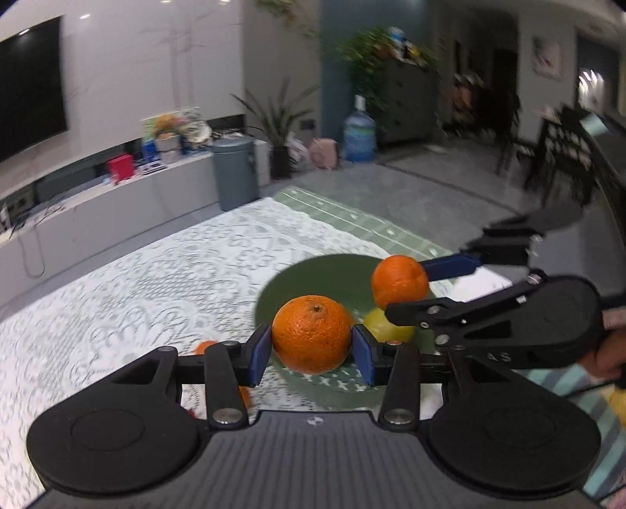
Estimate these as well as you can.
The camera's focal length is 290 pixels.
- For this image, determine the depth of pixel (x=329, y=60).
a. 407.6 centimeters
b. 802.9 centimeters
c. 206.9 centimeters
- c
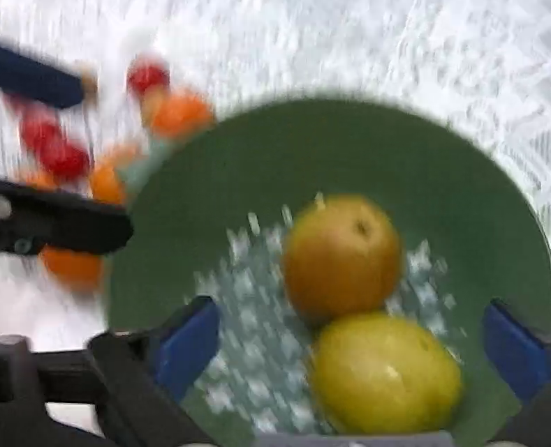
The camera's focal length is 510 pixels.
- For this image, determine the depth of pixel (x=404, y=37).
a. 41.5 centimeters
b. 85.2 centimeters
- a
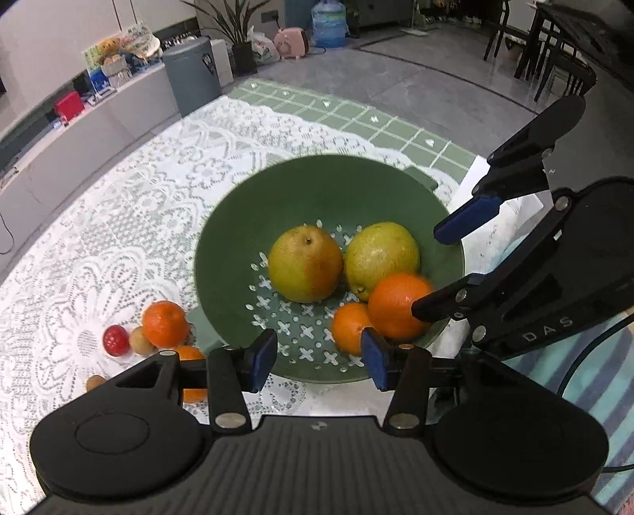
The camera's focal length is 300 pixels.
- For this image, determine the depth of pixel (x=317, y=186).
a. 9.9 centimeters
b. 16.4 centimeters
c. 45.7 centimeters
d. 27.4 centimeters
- d
